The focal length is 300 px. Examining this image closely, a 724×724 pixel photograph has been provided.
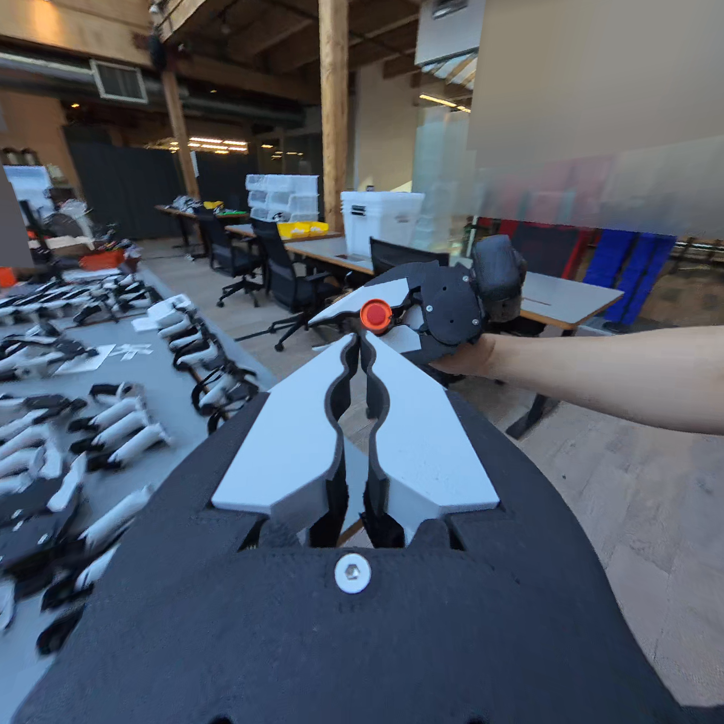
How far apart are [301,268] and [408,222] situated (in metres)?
2.85

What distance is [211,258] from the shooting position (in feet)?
11.05

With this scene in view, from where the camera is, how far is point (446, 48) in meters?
3.17

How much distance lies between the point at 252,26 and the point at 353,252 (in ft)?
18.04

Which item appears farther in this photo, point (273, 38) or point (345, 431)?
point (273, 38)

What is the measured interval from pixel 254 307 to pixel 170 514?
3.54 metres

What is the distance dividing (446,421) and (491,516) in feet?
0.09

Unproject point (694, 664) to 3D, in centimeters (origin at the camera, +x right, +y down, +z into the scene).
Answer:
(99.5, 90.6, 91.0)

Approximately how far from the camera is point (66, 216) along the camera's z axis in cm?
201.9

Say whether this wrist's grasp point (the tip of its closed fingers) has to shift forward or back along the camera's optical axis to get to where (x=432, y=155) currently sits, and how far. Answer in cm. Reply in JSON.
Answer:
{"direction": "forward", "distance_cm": 356.8}

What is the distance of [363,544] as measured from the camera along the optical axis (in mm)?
1006

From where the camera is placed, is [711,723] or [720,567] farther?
[720,567]

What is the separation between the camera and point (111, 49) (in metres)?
4.89

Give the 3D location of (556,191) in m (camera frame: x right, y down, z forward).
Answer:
(1.885, -1.655, 2.952)

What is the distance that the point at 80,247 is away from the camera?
1.64 meters

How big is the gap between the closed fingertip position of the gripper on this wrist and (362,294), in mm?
140

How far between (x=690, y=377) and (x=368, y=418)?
5.264 feet

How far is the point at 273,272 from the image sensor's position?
2.45 m

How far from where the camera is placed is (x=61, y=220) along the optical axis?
199.6 centimetres

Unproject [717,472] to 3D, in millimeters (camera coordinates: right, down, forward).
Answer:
(1795, 557, 1534)

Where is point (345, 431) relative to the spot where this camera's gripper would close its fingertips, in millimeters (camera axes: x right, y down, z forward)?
(-95, 411, 1570)

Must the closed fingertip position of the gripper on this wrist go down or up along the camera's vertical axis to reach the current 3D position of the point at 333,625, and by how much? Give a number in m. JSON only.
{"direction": "down", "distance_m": 0.053}

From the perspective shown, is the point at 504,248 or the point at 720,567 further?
the point at 720,567

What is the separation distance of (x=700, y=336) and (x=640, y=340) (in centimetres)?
4.2

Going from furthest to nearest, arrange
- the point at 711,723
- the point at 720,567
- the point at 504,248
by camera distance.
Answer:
the point at 720,567
the point at 711,723
the point at 504,248

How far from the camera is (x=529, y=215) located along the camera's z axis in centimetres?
319.6

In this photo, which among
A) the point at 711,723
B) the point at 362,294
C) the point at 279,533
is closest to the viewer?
the point at 279,533
